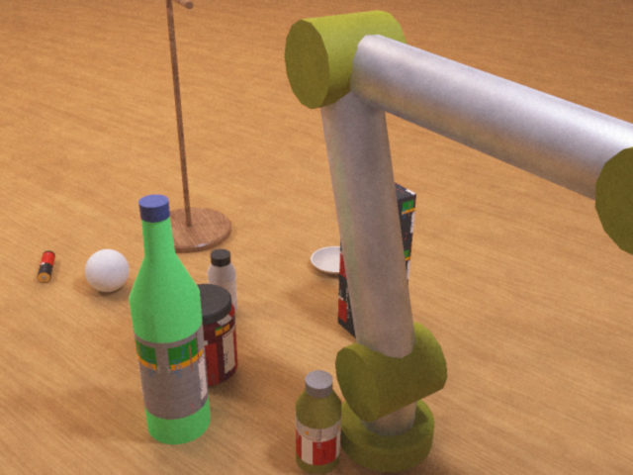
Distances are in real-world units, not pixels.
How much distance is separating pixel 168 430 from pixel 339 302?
12.46 inches

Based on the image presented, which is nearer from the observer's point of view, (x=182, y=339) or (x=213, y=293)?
(x=182, y=339)

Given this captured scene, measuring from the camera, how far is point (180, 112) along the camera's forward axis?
1.14m

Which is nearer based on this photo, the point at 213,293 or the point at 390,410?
the point at 390,410

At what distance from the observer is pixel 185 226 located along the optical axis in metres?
1.25

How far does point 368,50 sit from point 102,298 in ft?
2.08

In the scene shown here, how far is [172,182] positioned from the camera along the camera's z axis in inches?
57.05

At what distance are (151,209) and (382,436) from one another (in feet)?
1.18

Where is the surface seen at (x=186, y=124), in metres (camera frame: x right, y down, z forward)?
(-0.335, -0.291, 1.762)

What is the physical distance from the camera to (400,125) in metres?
1.77

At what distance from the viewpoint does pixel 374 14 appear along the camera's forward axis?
682mm

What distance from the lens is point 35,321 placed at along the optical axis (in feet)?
3.33

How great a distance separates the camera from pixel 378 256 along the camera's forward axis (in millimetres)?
707

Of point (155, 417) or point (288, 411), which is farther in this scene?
point (288, 411)

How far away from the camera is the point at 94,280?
3.446 feet

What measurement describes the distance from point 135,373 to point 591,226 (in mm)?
880

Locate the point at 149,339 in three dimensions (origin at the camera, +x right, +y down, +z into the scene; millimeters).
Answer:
(-179, 110, 735)

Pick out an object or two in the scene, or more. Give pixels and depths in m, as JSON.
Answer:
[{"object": "ball", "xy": [107, 270], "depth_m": 1.047}]
